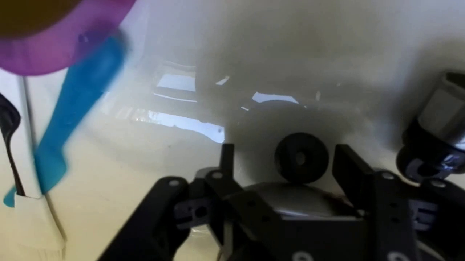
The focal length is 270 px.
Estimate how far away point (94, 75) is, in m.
0.15
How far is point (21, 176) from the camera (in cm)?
18.6
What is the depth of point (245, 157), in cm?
17.8
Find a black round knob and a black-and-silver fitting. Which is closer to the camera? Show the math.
Black round knob: at (308, 160), depth ≈ 16.6 cm
Black-and-silver fitting: at (439, 130), depth ≈ 13.3 cm
Comparison: 13.3 < 16.6
Answer: black-and-silver fitting
